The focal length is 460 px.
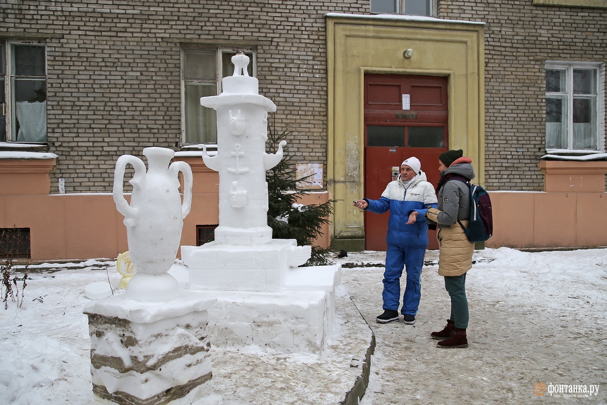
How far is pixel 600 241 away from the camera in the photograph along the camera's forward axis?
360 inches

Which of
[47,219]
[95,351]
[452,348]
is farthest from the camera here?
[47,219]

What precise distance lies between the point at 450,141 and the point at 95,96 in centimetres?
648

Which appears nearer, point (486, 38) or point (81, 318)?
point (81, 318)

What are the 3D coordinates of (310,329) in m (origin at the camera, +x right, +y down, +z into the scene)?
(0.06, 0.95, 3.40)

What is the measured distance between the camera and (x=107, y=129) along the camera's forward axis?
25.5ft

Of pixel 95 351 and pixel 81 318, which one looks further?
pixel 81 318

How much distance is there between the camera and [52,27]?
7.63 metres

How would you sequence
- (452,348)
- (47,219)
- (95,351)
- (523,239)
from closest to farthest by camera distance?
(95,351), (452,348), (47,219), (523,239)

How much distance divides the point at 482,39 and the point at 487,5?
70 centimetres

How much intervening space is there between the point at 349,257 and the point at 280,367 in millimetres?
4906

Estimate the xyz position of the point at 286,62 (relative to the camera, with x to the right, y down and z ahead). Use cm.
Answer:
(-31, -253, 821)

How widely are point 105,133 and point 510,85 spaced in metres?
7.62

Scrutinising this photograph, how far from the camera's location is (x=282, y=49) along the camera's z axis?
26.9 ft

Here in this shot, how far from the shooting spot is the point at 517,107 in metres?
8.96

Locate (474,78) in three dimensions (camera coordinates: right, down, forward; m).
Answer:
(3.28, -2.38, 8.76)

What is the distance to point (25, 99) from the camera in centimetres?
788

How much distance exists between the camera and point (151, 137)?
7895 mm

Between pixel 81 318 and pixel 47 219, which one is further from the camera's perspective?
pixel 47 219

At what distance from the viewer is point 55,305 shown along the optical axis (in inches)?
185

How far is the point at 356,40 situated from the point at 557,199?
197 inches

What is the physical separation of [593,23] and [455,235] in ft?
26.5

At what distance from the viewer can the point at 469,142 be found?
876 cm
